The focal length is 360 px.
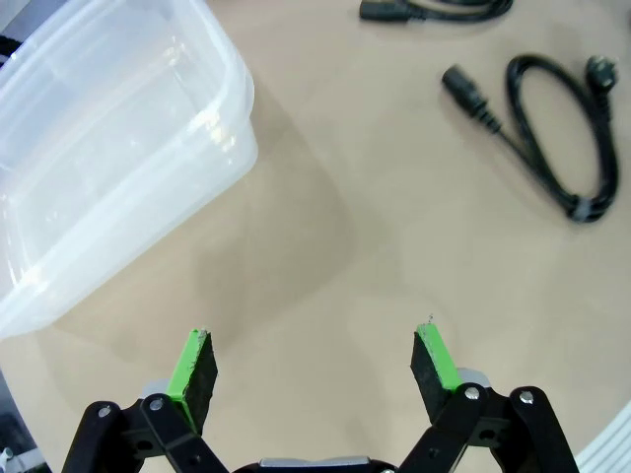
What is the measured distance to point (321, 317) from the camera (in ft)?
0.87

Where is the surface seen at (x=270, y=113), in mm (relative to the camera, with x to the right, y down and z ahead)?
(-37, -110, 288)

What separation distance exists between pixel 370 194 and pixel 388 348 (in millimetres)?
118

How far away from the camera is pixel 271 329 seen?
10.55 inches

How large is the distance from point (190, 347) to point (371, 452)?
197mm

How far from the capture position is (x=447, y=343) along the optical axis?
252 mm

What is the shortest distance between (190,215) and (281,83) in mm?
138

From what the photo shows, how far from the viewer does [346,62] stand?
286 millimetres

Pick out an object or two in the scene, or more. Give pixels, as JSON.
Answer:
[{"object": "clear bin", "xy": [119, 147]}]

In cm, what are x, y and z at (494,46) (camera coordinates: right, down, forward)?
(17.0, -18.6, 27.2)

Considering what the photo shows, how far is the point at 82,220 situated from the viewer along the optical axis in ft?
0.57

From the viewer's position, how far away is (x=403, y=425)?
0.25 meters

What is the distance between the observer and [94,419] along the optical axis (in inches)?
3.26

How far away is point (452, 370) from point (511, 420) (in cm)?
2.9

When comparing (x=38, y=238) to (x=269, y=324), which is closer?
(x=269, y=324)

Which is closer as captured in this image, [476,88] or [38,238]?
[476,88]

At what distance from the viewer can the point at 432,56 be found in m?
0.28

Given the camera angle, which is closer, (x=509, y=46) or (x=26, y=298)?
(x=26, y=298)
